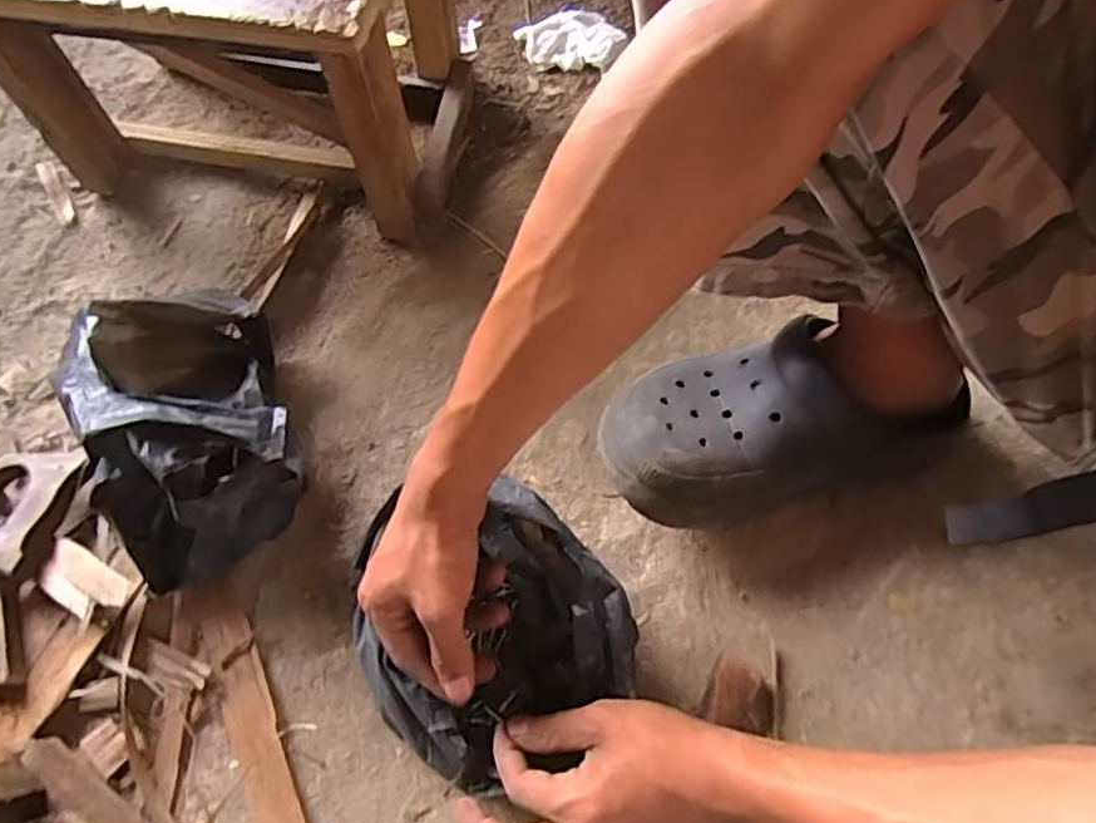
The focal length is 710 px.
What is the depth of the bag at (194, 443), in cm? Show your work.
Endpoints: (137, 298), (211, 584)
Real span ~ 20.5 cm
Apparent span = sqrt((211 - 137)**2 + (584 - 298)**2) = 295 px
Depth = focal length * real span / apparent span = 710 * 20.5 / 295 = 49.3 cm
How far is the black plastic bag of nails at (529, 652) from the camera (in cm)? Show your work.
Endpoints: (393, 734), (597, 559)
Real span ~ 17.6 cm
Apparent span = sqrt((597 - 393)**2 + (734 - 559)**2) = 269 px
Depth = focal length * real span / apparent span = 710 * 17.6 / 269 = 46.5 cm
